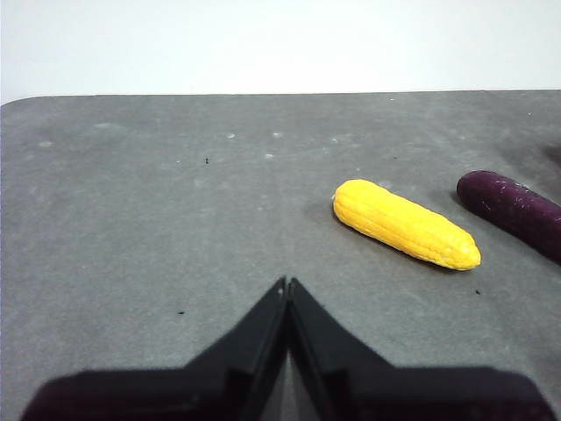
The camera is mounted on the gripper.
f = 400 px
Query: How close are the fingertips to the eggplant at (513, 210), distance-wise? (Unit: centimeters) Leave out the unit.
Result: 30.4
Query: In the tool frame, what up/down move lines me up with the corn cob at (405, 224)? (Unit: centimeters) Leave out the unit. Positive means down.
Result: 5.2
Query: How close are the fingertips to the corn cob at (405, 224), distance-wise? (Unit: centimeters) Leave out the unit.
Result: 21.4
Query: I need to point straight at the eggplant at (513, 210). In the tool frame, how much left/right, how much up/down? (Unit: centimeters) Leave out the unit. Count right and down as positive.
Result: 20.2, 5.3
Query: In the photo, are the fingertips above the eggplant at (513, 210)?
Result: no
